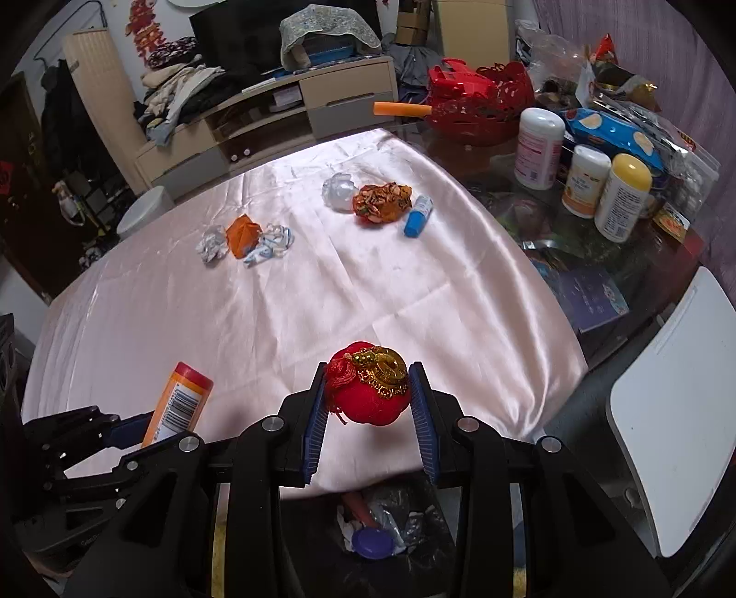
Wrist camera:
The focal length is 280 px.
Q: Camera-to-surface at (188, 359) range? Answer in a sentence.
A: That's 24.0cm.
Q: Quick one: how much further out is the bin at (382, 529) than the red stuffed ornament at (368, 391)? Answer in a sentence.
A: It's 27.7cm deeper.
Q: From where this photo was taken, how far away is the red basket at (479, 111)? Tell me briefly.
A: Maybe 31.1cm.
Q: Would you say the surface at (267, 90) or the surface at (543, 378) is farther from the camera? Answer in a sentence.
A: The surface at (267, 90) is further away.
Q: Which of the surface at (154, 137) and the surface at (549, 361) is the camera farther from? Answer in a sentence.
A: The surface at (154, 137) is further.
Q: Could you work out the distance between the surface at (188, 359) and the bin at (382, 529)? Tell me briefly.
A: 42.4cm
